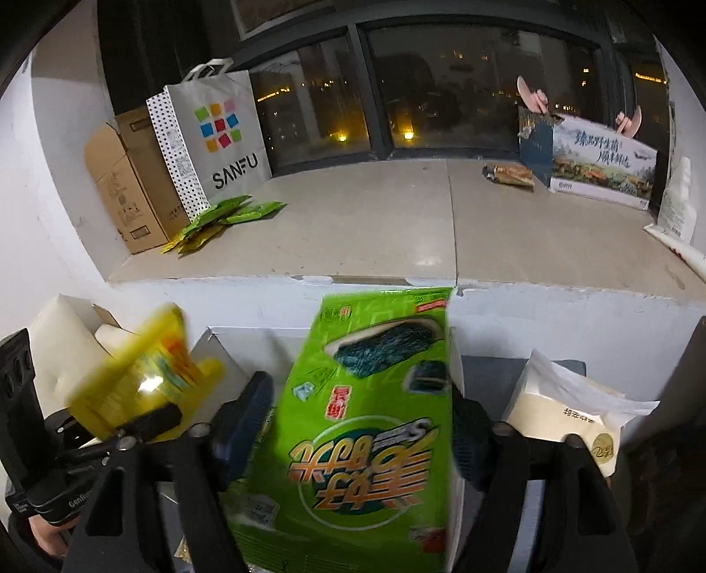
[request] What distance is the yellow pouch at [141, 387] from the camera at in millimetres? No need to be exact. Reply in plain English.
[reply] About 142 mm from the camera.
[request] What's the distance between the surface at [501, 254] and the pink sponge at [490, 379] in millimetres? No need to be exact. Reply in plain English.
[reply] I can't answer that: there isn't a pink sponge in the photo.
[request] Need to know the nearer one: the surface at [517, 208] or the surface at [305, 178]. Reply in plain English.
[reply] The surface at [517, 208] is closer to the camera.
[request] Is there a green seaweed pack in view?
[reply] yes
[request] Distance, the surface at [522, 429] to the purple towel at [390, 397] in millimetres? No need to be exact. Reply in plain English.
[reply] I can't tell, because I don't see any purple towel.
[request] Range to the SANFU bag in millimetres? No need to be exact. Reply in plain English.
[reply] I'd estimate 548 mm.
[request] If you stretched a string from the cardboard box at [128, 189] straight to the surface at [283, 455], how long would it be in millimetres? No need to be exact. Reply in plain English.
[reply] My estimate is 751 mm.
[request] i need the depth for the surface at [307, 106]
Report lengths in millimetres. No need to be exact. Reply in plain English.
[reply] 639 mm or so.
